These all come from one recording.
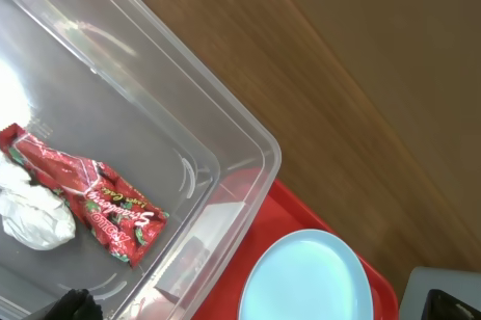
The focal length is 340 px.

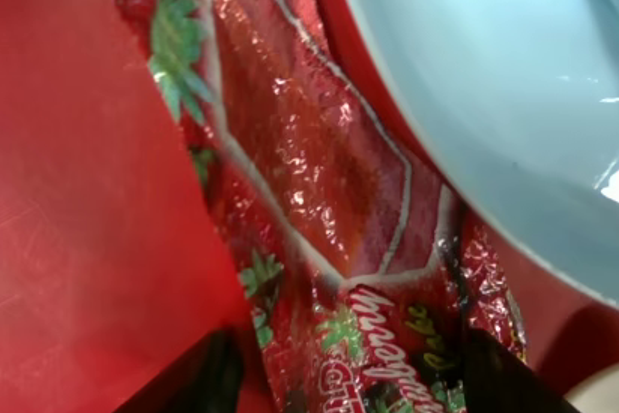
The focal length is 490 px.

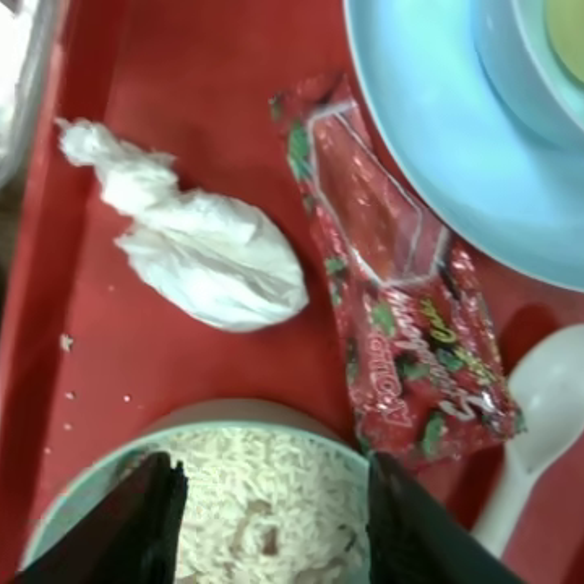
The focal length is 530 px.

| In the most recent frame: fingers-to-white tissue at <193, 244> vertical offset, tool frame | Up by 1.8 centimeters |
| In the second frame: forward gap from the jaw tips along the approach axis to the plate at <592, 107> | 2.4 centimeters |
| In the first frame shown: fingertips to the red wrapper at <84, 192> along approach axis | 16.2 centimeters |
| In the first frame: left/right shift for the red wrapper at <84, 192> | Left by 13.7 centimeters |
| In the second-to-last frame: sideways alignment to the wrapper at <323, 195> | Left by 0.4 centimeters |
